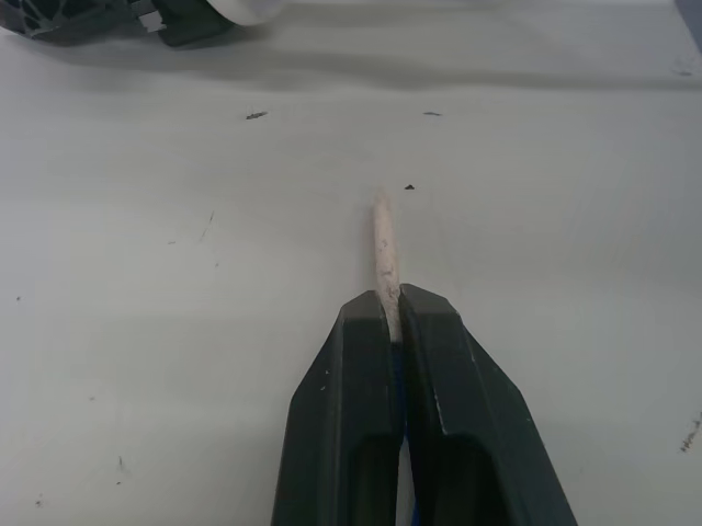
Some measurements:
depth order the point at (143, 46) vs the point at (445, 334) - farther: The point at (143, 46)
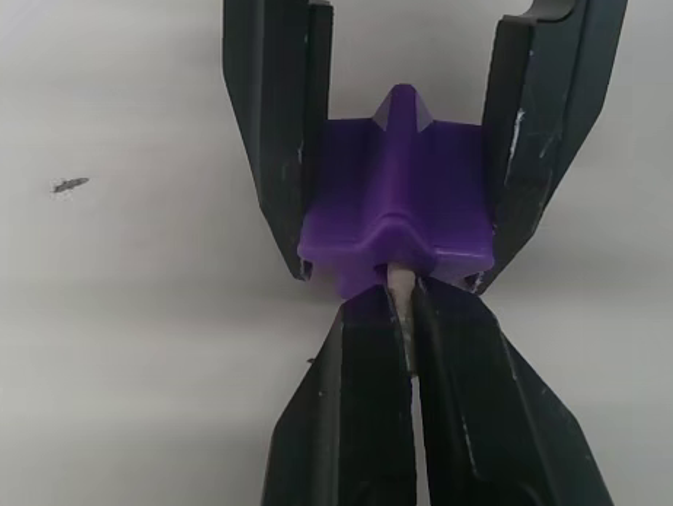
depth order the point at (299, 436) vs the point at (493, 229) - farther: The point at (493, 229)
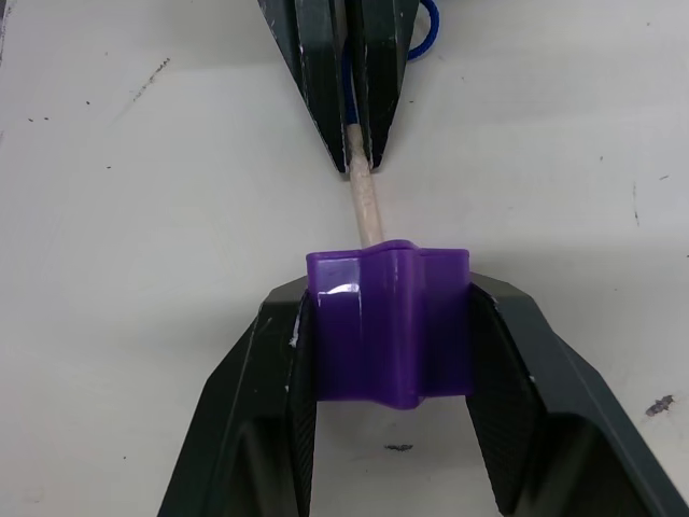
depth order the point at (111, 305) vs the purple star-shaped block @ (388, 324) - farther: The point at (111, 305)
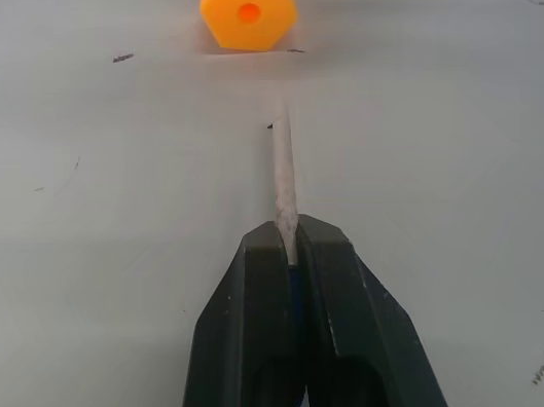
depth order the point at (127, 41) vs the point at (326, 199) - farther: The point at (127, 41)
